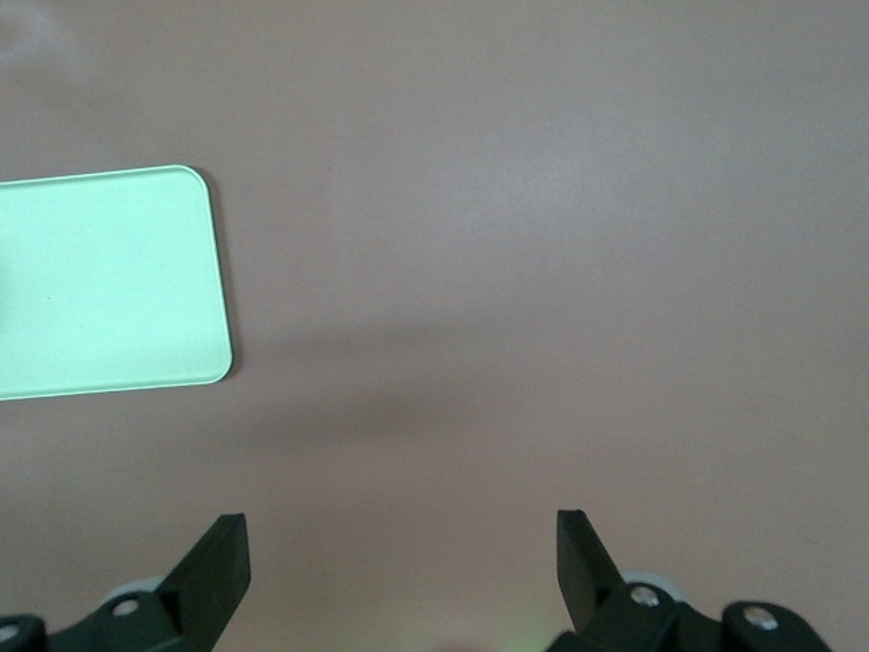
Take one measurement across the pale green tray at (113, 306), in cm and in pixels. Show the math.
Actual size ≈ 26.5 cm
Opposite edges: (99, 174), (117, 388)
Size in pixels = √((117 − 99)² + (388 − 174)²) = 215 px
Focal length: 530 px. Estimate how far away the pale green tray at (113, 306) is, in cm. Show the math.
Distance = focal length × actual size ÷ size in pixels = 530 × 26.5 ÷ 215 = 65.3 cm
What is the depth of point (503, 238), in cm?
62.5
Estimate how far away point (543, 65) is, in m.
0.592
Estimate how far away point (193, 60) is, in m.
0.604
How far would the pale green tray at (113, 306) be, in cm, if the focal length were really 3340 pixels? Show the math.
Distance = focal length × actual size ÷ size in pixels = 3340 × 26.5 ÷ 215 = 411.7 cm
